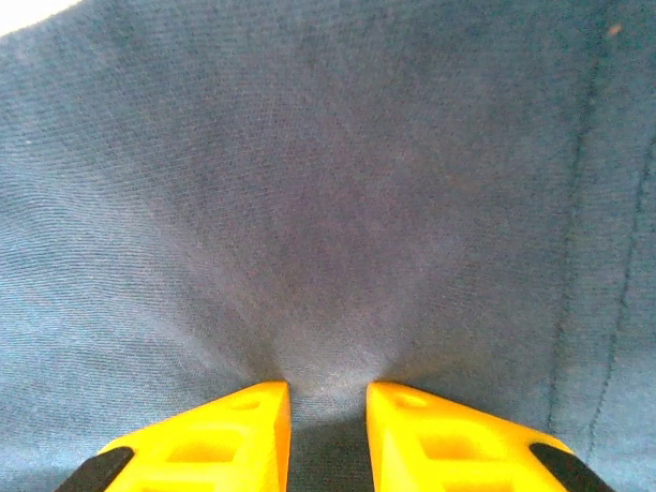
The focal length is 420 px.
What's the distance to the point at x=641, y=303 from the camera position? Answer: About 2.8 in from the camera.
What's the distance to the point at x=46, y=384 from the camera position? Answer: About 3.9 in from the camera.
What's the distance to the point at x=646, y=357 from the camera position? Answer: About 3.0 in from the camera.
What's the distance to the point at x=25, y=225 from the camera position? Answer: About 3.0 in from the camera.
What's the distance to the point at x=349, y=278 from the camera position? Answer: About 3.0 in from the camera.
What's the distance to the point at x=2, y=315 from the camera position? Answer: About 3.4 in from the camera.
